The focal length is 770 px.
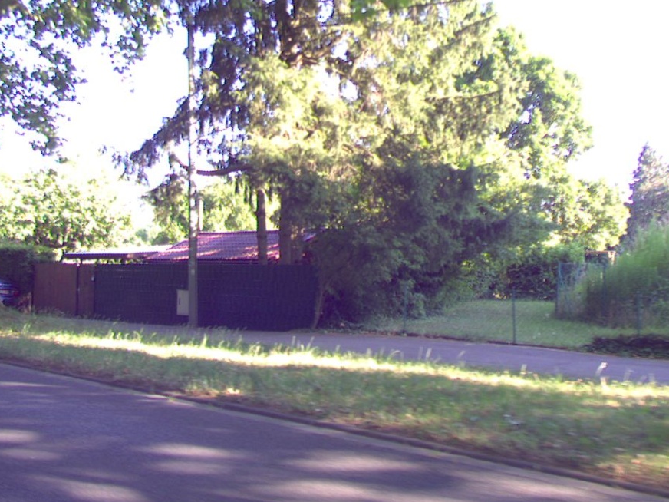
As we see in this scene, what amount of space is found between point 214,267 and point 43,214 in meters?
13.3

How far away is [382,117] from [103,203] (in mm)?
20018

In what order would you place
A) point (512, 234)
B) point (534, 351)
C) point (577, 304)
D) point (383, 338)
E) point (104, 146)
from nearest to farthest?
point (534, 351) → point (383, 338) → point (512, 234) → point (104, 146) → point (577, 304)

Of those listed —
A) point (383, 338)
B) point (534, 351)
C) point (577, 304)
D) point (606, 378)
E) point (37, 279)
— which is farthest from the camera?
point (37, 279)

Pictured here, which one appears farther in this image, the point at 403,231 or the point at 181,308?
the point at 181,308

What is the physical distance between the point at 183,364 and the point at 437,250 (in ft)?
30.7

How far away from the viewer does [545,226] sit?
22.0 m

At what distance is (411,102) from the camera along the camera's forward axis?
16997mm

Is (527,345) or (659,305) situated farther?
(659,305)

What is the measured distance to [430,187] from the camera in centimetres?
1542

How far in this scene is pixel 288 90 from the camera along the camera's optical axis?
15.5m

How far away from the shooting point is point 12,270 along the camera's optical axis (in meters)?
27.7

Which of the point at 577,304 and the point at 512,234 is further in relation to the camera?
the point at 577,304

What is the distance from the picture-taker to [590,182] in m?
39.5

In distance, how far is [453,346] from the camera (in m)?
15.3

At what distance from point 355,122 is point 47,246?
21.2 m

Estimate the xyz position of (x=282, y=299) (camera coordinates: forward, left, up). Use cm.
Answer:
(1890, 128, -117)

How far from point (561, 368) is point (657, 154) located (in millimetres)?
75610

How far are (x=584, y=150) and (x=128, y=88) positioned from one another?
25.6m

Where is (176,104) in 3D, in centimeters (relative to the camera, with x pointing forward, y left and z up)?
(2118, 438, 397)

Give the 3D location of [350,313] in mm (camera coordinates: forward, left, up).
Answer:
(18092, -373, -1430)

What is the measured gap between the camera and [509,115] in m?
17.5

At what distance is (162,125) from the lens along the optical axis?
2359cm
